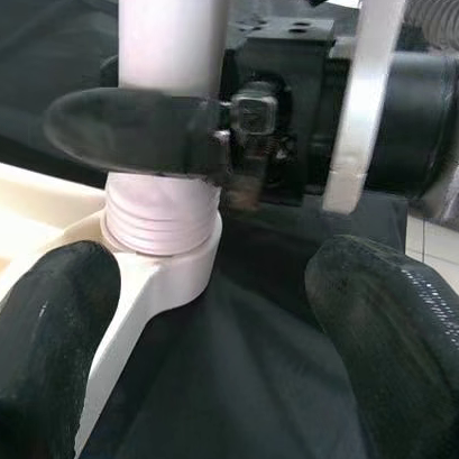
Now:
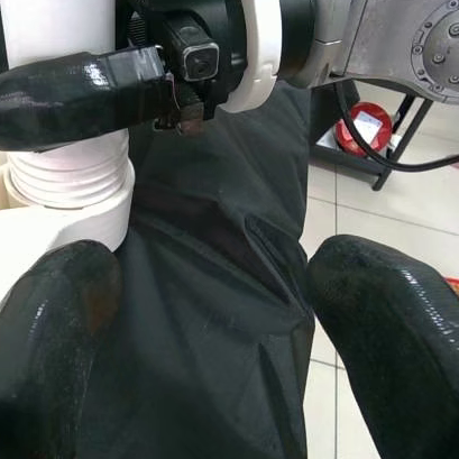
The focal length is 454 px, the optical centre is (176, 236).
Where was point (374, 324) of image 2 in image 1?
on the gripper
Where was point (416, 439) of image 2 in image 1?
on the gripper
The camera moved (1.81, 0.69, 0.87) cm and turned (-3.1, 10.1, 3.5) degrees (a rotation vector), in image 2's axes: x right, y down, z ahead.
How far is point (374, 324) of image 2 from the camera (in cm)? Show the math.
Match in image 1: it moves with the camera, so can't triangulate
Depth by eye ≈ 7.4 cm
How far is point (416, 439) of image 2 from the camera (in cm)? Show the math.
Match in image 1: it moves with the camera, so can't triangulate
Depth by eye ≈ 6.4 cm
